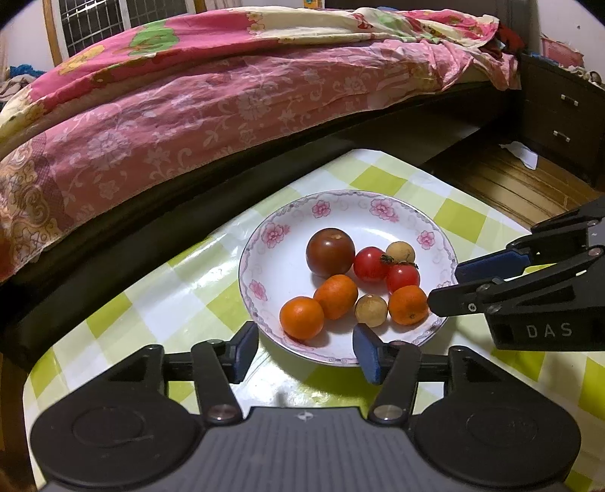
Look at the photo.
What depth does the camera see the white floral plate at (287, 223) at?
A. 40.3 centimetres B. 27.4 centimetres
B.
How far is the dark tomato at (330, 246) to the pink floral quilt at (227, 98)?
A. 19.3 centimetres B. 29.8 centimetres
A.
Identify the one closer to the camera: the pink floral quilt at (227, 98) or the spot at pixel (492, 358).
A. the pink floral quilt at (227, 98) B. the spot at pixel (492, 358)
B.
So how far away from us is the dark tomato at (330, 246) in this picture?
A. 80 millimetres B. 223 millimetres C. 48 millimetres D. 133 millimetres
B.
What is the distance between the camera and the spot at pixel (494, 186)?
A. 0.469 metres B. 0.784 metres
B.
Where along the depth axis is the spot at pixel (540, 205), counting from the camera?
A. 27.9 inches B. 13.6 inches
A.
